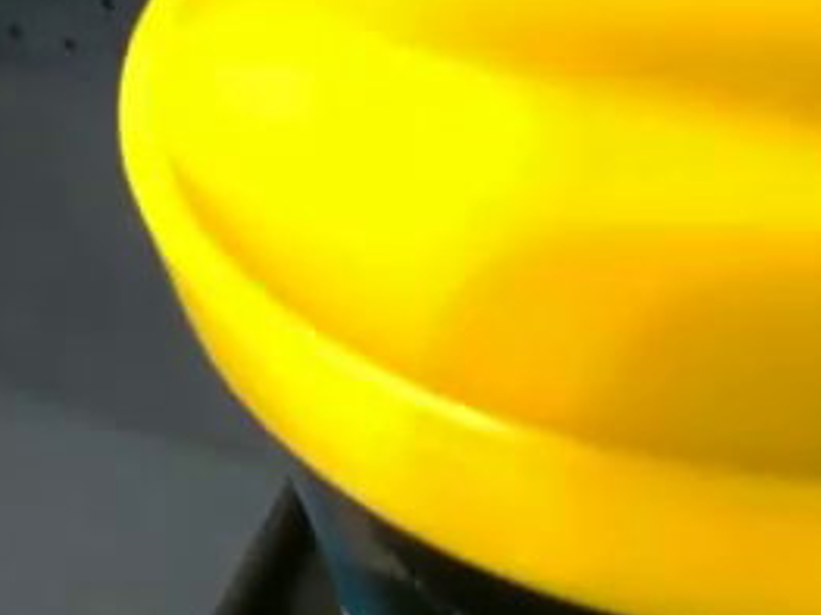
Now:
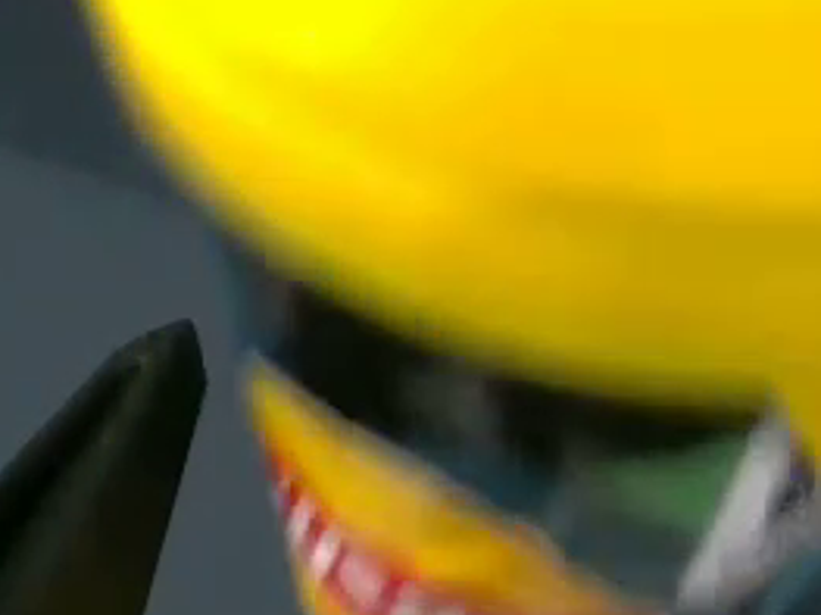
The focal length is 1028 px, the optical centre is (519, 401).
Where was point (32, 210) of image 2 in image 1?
out of view
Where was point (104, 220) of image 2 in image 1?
[53, 459]
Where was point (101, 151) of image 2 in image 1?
[50, 382]
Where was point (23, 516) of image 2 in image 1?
on the gripper
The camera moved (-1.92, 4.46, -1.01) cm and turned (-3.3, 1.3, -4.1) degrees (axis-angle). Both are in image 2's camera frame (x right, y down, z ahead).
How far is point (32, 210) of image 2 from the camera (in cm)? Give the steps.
In image 1: out of view, so can't triangulate
Depth by eye: about 30.8 cm
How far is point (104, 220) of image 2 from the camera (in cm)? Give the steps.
In image 1: (53, 459)
Lens distortion: small
Corrected for the turn = (53, 459) rotated by (3.3, -1.3, 4.1) degrees = (24, 365)
Parallax in y = 365 - 220 = 145 px
Pixels from centre = 365 - 401 = -36 px
Depth = (focal length * move down - pixels from centre * move ahead) / parallax = (1028 * 4.46 - (-36) * (-1.01)) / 145 = (4584.88 - 36.36) / 145 = 4548.52 / 145 = 31.4 cm
